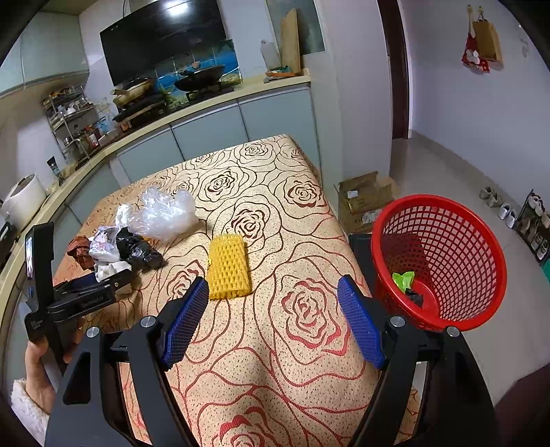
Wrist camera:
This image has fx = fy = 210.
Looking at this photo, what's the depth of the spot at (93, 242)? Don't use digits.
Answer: twenty-three centimetres
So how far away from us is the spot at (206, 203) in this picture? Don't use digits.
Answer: thirty-five centimetres
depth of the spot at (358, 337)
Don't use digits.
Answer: eight centimetres
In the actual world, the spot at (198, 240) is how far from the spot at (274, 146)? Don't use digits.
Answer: thirty centimetres
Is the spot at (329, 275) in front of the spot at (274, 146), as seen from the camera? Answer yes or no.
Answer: yes
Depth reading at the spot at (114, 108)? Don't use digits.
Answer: one hundred five centimetres
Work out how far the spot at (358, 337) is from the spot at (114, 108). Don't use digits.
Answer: one hundred eighty-one centimetres
